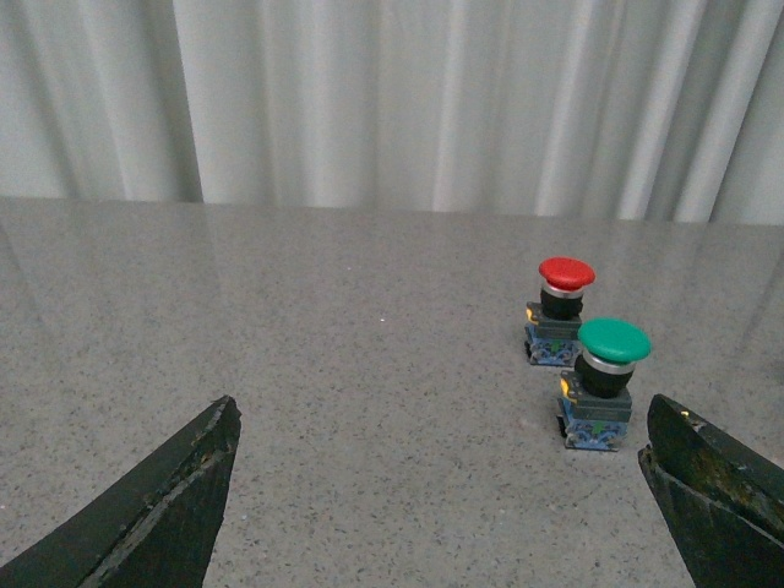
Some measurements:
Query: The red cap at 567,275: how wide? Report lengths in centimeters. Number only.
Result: 3.7
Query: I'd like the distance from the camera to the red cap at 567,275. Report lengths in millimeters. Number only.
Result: 338
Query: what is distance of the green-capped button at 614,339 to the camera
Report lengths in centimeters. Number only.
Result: 26.4
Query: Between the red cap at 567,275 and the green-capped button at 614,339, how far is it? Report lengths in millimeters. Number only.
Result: 84
